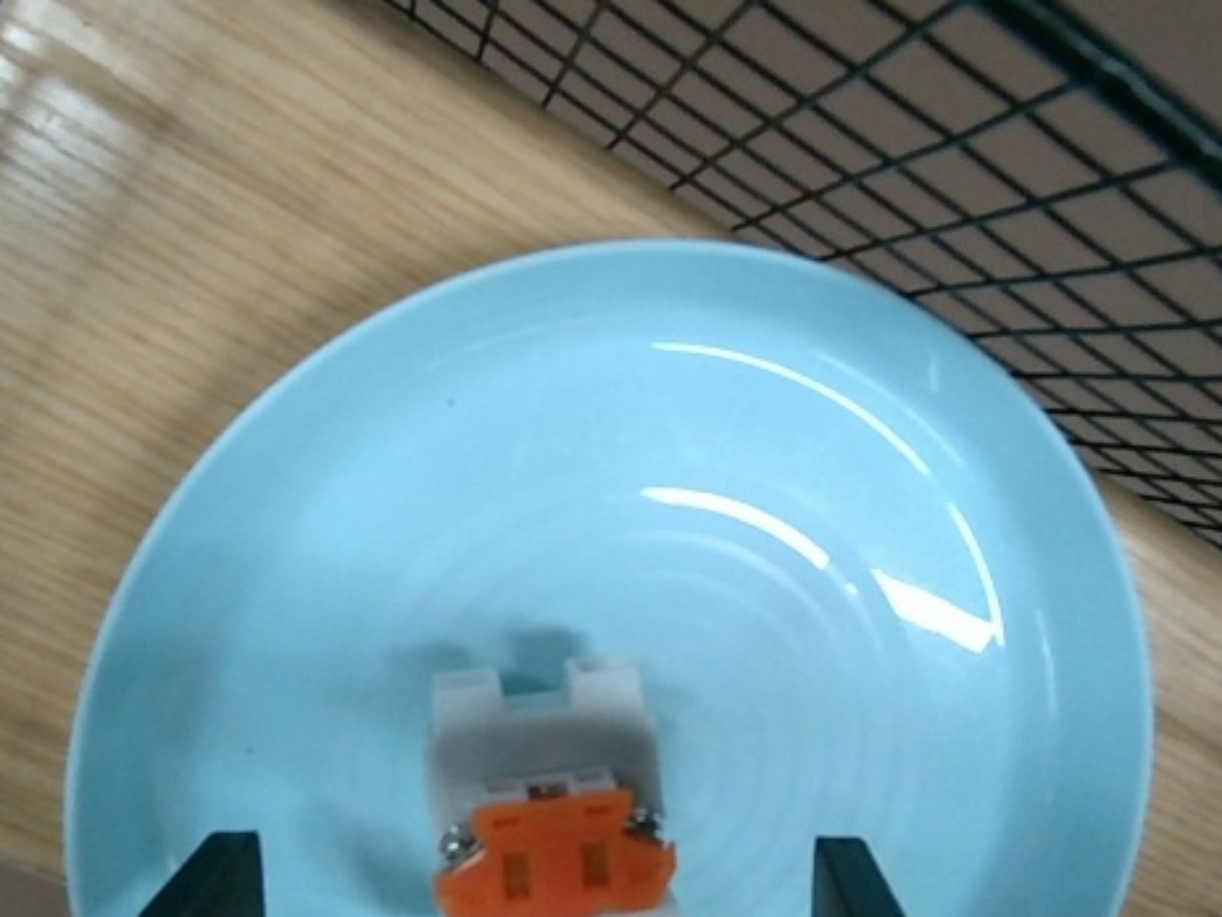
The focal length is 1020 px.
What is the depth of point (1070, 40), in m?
0.089
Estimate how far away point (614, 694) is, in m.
0.168
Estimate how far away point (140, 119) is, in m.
0.155
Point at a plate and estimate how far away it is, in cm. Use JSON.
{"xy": [717, 465], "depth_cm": 17.7}
